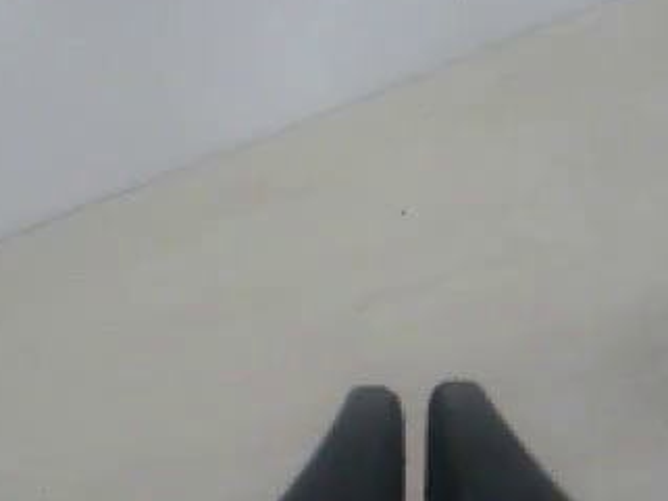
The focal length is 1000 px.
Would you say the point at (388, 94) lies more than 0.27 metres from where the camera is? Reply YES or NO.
YES
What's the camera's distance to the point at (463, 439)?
Roughly 0.101 metres.
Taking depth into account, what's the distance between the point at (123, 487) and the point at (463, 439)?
About 0.350 metres.
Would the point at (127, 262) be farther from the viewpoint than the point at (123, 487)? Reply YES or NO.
YES
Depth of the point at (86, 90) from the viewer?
That's 0.631 metres.
